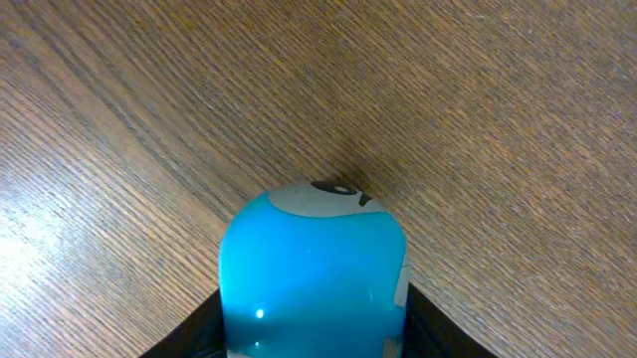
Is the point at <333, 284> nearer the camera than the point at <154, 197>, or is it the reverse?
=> The point at <333, 284>, it seems.
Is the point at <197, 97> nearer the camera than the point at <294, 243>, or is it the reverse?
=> The point at <294, 243>, it seems.
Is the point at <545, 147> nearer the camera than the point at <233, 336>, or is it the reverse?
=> The point at <233, 336>, it seems.
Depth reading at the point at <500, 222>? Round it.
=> Somewhere near 12cm.
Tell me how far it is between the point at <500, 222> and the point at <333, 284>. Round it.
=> Close to 9cm.
